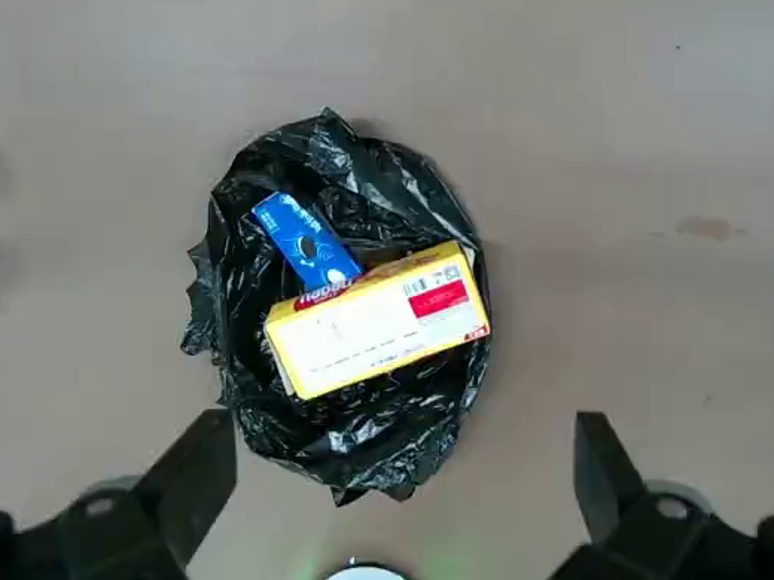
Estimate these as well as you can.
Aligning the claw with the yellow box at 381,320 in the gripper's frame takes 5.3cm left and 8.3cm down.
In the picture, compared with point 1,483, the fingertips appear higher.
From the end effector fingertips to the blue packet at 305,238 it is 42.5cm.
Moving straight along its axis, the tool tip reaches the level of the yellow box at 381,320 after 38.8cm.
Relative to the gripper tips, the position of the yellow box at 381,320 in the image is higher.
